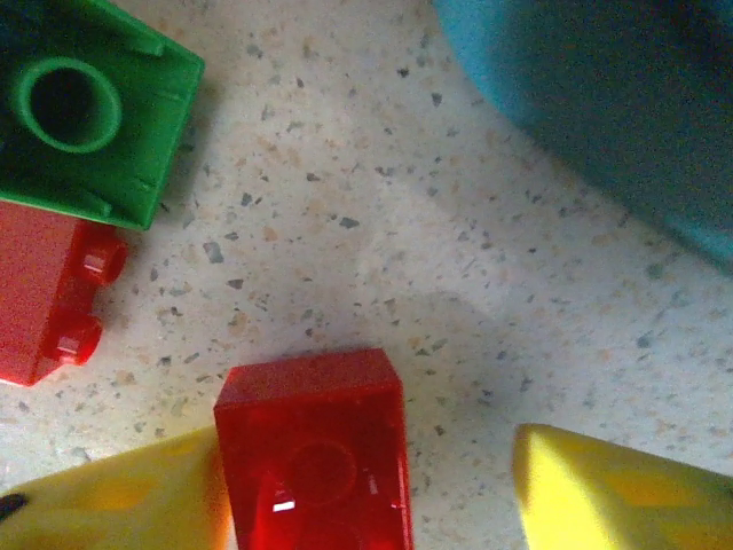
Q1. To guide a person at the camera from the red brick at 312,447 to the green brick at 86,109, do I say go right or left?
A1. left

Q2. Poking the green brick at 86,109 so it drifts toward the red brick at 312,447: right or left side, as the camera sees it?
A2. left

